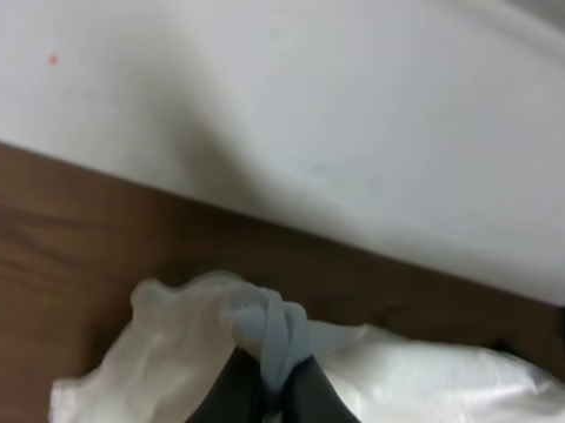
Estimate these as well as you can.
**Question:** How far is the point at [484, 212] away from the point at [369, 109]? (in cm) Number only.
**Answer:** 22.9

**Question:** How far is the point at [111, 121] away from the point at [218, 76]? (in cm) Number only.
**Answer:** 14.4

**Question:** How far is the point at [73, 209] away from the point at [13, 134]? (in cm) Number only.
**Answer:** 11.3

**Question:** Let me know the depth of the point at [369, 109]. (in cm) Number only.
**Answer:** 35.5

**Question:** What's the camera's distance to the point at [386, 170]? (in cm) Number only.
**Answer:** 42.8

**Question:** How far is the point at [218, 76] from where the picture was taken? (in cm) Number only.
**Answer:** 34.0

